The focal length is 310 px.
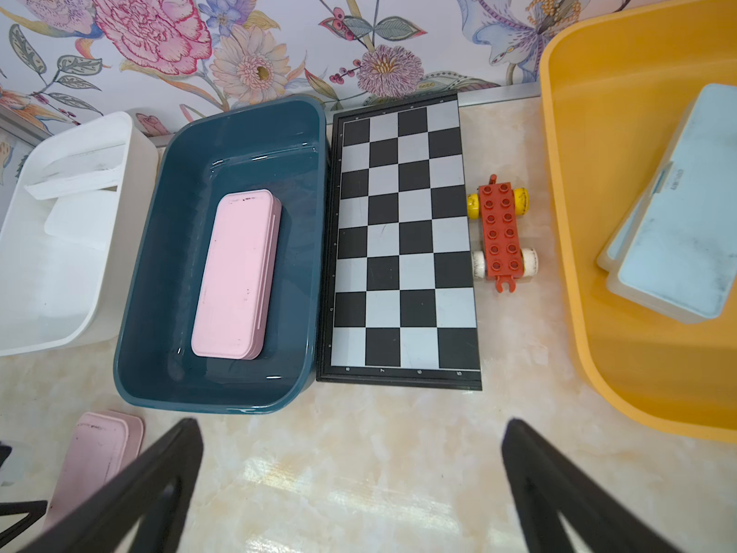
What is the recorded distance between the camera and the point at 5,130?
546 mm

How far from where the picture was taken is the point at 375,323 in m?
0.320

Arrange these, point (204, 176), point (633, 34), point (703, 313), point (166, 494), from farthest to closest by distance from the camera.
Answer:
point (204, 176) > point (633, 34) > point (703, 313) > point (166, 494)

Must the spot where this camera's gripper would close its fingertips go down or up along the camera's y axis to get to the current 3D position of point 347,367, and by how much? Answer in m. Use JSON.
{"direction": "down", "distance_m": 0.037}

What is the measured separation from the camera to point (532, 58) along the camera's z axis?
383mm

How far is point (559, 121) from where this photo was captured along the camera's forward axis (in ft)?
1.173

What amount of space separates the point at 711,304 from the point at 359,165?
329mm

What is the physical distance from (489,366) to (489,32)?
0.349 metres

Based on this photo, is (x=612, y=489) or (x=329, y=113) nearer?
(x=612, y=489)

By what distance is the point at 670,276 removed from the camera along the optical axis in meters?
0.251

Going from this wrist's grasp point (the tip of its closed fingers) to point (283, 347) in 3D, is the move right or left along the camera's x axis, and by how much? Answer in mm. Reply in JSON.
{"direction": "left", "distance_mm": 99}

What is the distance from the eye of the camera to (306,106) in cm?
38.2

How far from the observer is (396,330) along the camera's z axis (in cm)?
31.2

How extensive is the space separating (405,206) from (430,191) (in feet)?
0.102

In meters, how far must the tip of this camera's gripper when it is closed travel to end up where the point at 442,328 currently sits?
0.218

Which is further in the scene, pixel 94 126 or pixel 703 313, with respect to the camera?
pixel 94 126

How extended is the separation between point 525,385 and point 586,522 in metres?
0.264

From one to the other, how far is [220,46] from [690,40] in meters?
0.529

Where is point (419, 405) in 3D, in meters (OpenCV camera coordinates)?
(0.051, 0.122, 0.323)

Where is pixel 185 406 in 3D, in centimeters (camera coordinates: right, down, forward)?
(-18.6, 12.2, 30.9)

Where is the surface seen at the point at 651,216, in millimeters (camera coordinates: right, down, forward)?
(232, -46, 265)

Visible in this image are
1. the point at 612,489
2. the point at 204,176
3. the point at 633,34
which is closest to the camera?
the point at 612,489

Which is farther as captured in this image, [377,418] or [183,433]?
[377,418]

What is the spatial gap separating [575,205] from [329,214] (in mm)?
266

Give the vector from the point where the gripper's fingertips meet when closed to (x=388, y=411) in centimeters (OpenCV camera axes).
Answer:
(2.4, 8.3, 23.2)

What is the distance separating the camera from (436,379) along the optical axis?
29.0 centimetres

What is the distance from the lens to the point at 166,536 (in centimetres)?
8.0
